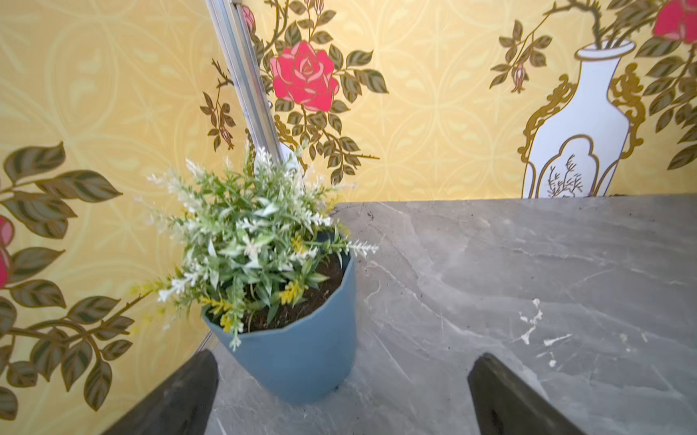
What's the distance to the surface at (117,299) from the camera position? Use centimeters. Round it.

Around 28 cm.

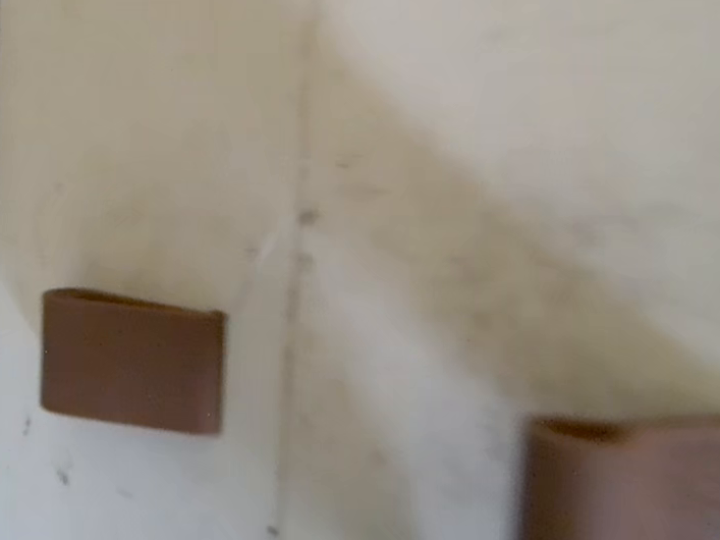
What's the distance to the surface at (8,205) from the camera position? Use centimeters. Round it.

Around 13 cm.

